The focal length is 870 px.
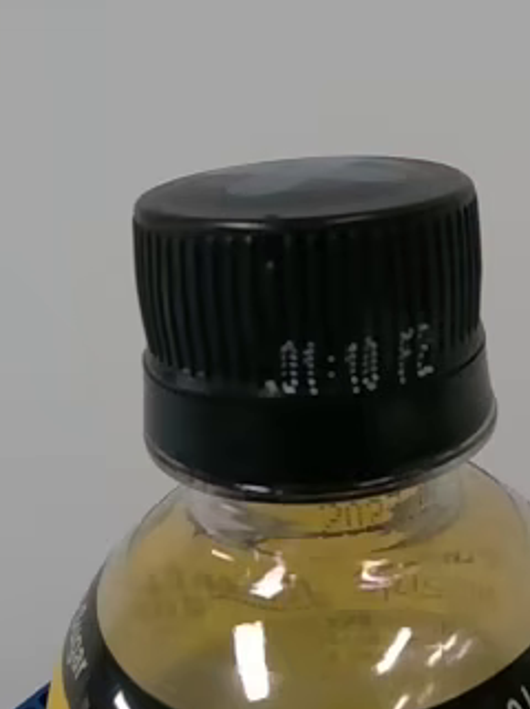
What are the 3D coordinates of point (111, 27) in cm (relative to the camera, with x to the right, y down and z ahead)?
(-5.6, -12.0, 32.6)

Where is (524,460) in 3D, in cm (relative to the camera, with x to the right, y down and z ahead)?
(8.8, 3.6, 28.8)

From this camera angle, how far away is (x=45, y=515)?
1.146ft

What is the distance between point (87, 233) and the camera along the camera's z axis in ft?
1.104

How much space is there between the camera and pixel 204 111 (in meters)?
0.318

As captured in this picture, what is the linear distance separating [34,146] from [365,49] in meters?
0.131

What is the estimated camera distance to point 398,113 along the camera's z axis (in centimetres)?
29.6

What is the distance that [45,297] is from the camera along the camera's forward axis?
1.127 feet

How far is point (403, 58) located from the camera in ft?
0.965

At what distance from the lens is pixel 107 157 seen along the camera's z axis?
0.332m

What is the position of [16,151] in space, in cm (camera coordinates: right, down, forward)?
(-9.4, -7.7, 34.1)

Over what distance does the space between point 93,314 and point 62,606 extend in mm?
118

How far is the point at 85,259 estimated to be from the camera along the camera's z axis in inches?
13.29

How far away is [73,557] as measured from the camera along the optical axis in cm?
34.9

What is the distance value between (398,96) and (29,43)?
14.3 cm

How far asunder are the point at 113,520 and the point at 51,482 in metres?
0.029
